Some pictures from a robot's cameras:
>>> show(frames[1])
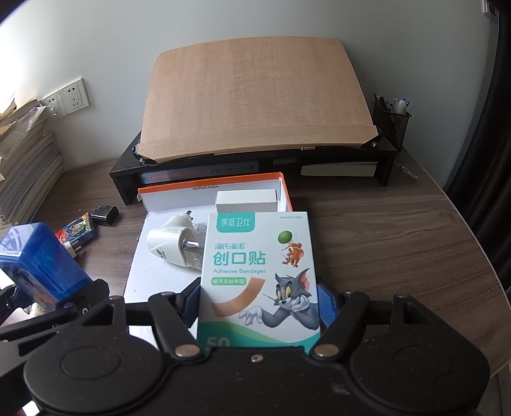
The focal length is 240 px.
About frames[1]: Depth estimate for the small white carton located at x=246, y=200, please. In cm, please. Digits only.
29.1

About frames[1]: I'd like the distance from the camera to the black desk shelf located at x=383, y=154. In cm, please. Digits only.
34.2

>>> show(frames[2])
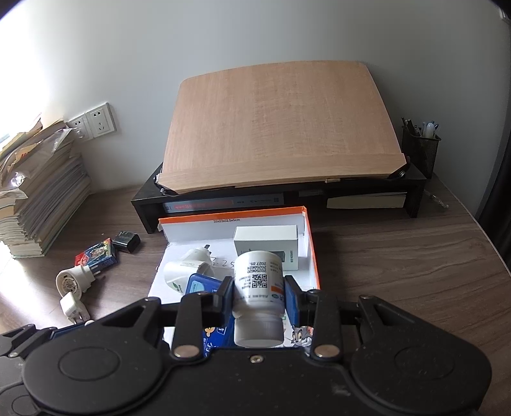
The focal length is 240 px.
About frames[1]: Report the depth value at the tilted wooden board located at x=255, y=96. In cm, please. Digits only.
35.2

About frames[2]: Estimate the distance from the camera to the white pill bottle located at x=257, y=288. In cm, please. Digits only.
11.8

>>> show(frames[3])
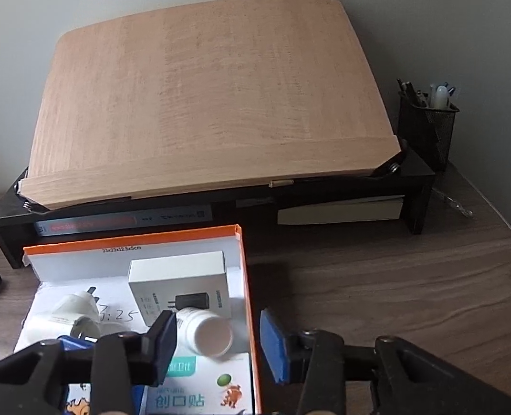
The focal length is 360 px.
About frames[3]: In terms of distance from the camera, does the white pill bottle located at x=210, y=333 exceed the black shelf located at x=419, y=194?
no

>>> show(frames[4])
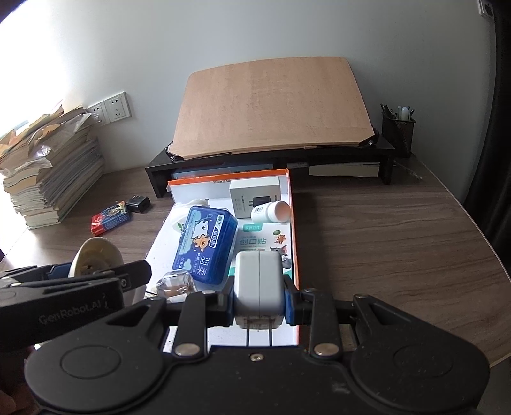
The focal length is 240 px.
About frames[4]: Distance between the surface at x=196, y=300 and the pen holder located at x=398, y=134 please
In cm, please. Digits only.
58.3

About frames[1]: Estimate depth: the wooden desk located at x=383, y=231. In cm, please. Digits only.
32.0

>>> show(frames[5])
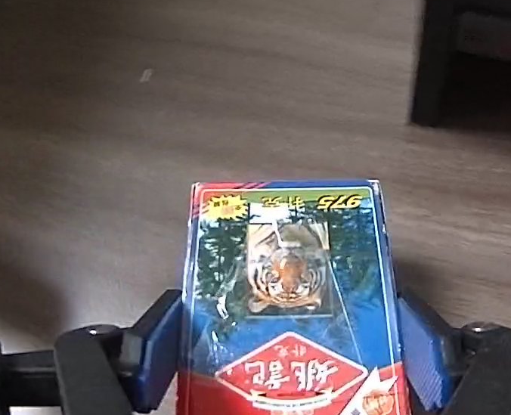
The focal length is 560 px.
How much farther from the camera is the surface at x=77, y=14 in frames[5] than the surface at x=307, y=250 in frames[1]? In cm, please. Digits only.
20.0

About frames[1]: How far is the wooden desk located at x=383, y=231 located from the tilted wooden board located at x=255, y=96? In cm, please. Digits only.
29.2

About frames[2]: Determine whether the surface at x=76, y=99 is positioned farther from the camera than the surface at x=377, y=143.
yes

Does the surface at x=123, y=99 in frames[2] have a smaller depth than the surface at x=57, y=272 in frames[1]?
no

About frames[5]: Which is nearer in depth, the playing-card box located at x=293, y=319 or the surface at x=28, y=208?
playing-card box located at x=293, y=319

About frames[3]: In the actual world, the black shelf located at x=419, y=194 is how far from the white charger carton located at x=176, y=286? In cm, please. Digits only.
26.1

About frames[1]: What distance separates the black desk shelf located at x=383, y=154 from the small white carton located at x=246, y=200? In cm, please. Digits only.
24.4

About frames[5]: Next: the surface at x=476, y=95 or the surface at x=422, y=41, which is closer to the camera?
surface at x=422, y=41

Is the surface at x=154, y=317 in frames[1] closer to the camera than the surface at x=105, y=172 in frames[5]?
yes

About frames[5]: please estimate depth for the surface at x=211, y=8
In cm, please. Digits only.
32.1

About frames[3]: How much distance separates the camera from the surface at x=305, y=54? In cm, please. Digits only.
37.7

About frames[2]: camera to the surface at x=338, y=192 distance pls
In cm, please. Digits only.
36.7

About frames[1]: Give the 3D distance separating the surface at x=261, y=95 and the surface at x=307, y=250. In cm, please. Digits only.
31.5

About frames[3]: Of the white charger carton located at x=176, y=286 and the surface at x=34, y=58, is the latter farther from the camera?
yes

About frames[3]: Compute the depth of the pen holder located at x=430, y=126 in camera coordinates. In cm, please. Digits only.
44.9

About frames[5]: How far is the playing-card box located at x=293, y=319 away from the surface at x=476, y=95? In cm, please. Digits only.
17.6

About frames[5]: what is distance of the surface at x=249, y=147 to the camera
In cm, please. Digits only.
24.6

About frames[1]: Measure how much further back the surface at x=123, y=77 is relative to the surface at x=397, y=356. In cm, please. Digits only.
36.0

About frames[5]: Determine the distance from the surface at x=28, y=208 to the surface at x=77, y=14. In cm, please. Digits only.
16.0

